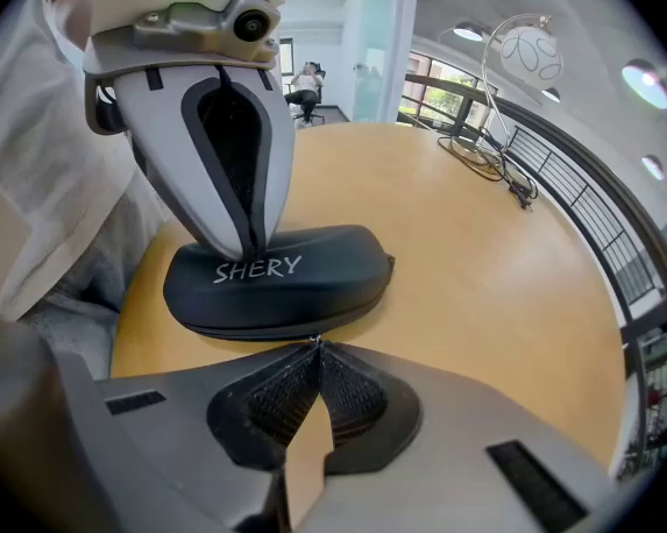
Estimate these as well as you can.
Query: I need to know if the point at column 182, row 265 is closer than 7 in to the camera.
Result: yes
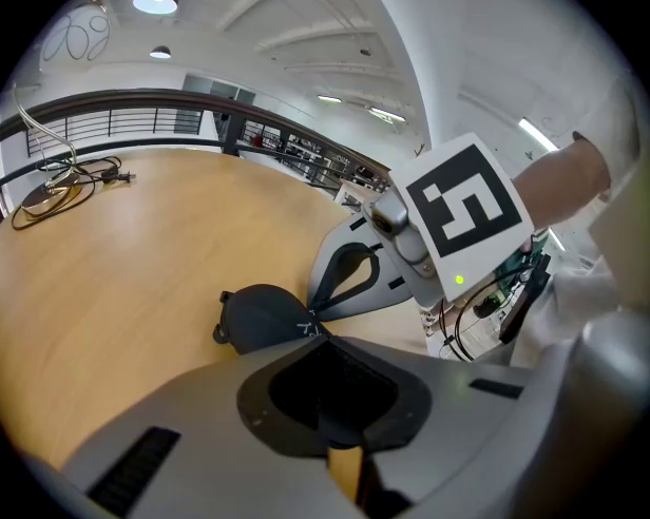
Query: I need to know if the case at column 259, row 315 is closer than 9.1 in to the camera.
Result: yes
